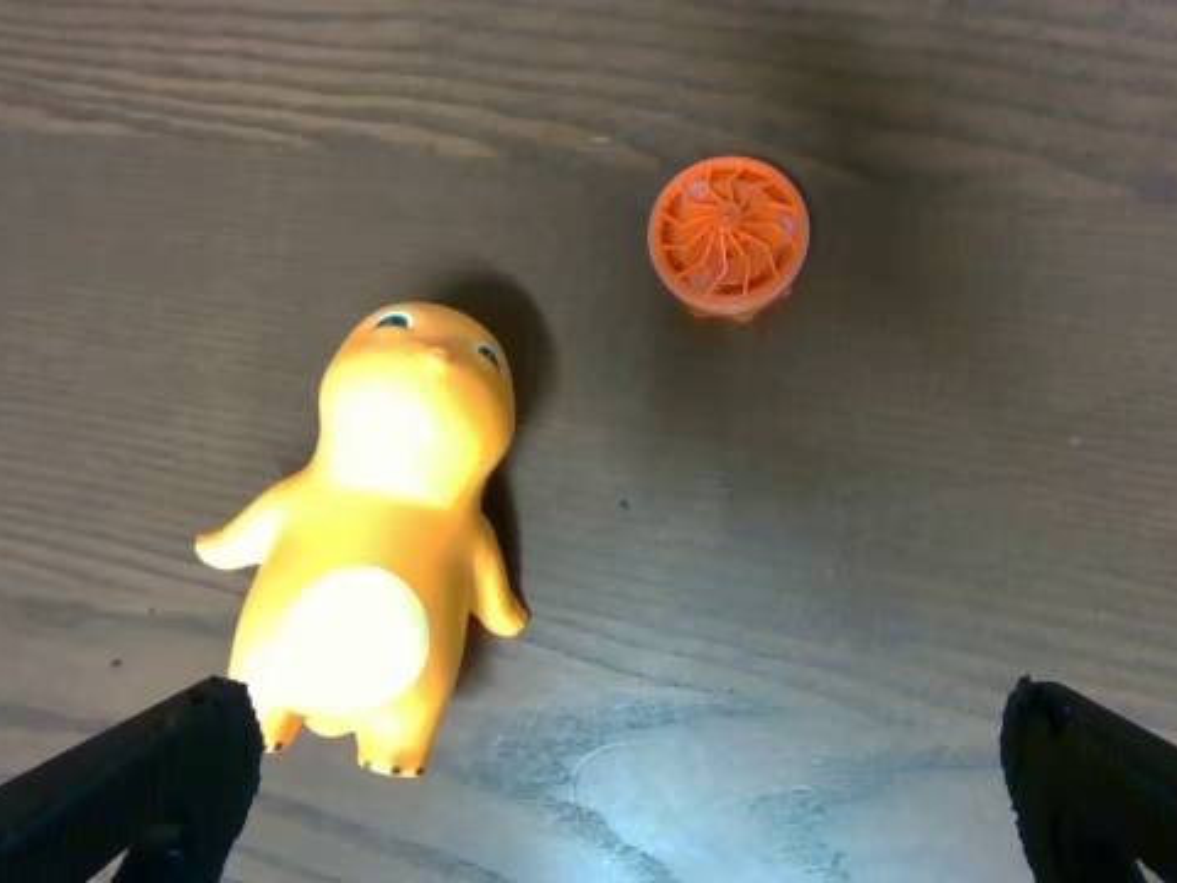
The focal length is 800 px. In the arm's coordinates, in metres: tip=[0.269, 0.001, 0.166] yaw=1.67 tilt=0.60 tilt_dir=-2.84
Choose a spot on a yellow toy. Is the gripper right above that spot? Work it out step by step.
Yellow toy: at (366, 538)
Spot straight below the gripper: (688, 613)
Gap right in the image ~ -0.089 m
Gap up in the image ~ 0.023 m
Image right, in the arm's axes = (cos(yaw), sin(yaw)) = (cos(1.67), sin(1.67)) = (-0.099, 0.995)
Image up, in the arm's axes = (-sin(yaw), cos(yaw)) = (-0.995, -0.099)
Move = gap right * image right + gap up * image up = -0.089 * (-0.099, 0.995) + 0.023 * (-0.995, -0.099) = (-0.014, -0.091) m
Goal = tip + move = (0.269, 0.001) + (-0.014, -0.091) = (0.255, -0.090) m
Length of the move = sqrt((-0.014)**2 + (-0.091)**2) = 0.092 m
Lined up (within 0.02 m)? 0.092 >= 0.02, so no
